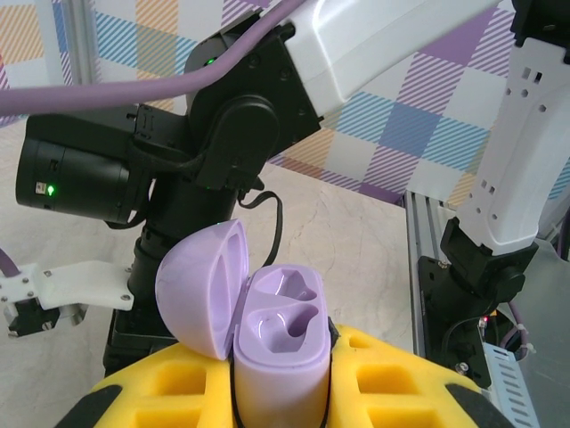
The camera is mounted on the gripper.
**Question:** Now determine: the spot at 558,259 or the lilac charging case at 277,343, which is farther from the camera?
**Answer:** spot at 558,259

**Question:** Now determine: the spot at 150,132 or the spot at 142,23, which is farther from the camera?
**Answer:** spot at 142,23

**Question:** Now determine: the spot at 42,133 or the spot at 290,399, which is farther from the camera?
**Answer:** spot at 42,133

**Question:** Now determine: the spot at 329,210 or the spot at 536,214, which is farther from the camera?
**Answer:** spot at 329,210

**Question:** How far are the lilac charging case at 277,343 and the spot at 536,214 from each other? In mm, please.
**Answer:** 353

**Question:** Could you tell me how far apart the spot at 150,132 and the spot at 290,399 really are? In mm, please.
**Answer:** 171

